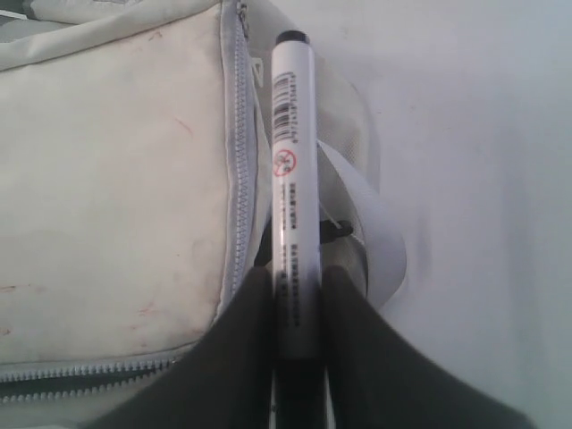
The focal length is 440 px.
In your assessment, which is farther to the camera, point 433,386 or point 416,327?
point 416,327

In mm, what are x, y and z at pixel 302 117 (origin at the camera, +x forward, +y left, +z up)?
(121, -5, 21)

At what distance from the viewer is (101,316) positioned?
9.50 inches

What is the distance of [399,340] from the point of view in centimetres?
8.1

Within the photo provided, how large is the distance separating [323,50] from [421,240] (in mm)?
211

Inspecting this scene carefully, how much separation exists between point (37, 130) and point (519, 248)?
13.80 inches

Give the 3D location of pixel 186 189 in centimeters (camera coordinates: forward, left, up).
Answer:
(26.7, 6.0, 0.3)

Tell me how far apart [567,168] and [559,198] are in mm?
29

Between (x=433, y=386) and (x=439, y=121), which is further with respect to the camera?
(x=439, y=121)

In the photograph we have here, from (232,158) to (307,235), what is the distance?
0.567 ft

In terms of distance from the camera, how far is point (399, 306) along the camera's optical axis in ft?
1.045

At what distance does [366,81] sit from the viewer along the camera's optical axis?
0.413 meters

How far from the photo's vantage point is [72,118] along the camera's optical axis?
0.964 feet

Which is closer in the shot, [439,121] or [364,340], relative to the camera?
[364,340]

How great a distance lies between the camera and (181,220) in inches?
10.14

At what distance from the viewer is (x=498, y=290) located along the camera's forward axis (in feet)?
1.044

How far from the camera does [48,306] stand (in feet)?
0.822

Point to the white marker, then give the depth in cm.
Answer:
(293, 161), 11.6 cm
